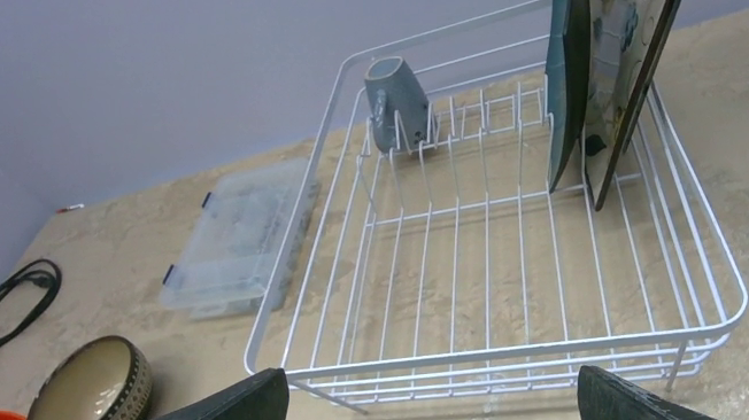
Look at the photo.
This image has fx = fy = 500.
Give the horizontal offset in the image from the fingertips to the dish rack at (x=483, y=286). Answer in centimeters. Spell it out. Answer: five centimetres to the right
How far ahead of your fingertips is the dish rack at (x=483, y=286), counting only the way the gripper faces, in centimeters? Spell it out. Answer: twenty-three centimetres
